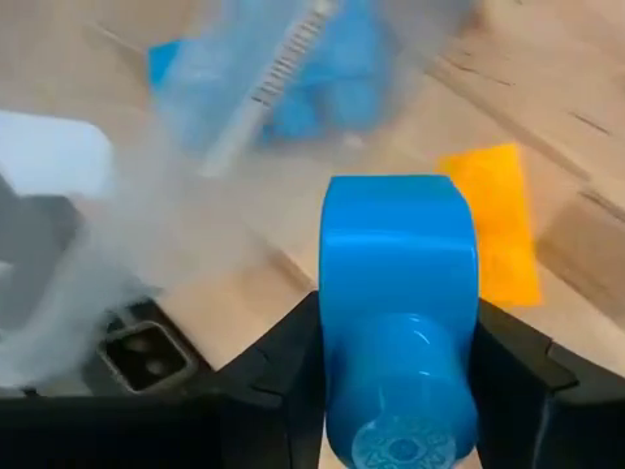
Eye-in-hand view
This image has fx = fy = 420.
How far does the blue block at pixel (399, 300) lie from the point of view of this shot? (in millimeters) 83
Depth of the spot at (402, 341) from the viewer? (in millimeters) 76
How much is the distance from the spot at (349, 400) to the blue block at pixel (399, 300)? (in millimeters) 22
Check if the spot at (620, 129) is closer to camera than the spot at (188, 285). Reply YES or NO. YES
